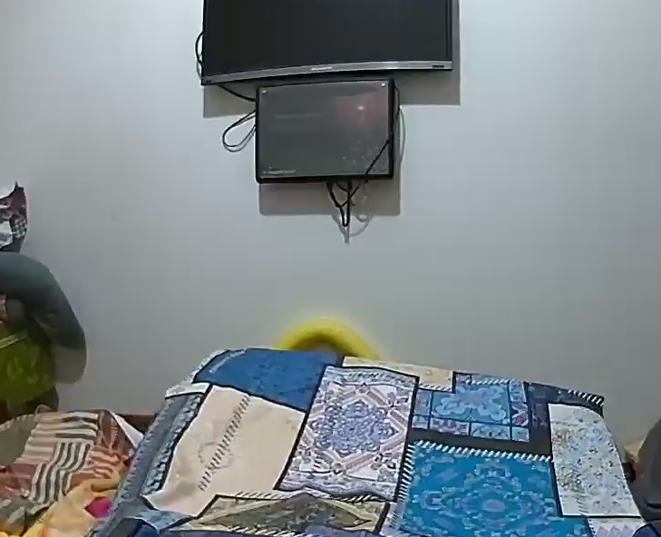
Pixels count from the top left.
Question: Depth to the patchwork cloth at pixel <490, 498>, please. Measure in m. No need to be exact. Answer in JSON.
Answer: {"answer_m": 0.7}

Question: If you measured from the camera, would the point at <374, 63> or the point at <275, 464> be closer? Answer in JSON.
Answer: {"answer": "point at <275, 464>"}

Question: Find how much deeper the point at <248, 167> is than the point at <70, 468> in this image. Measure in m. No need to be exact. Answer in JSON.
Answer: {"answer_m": 0.6}

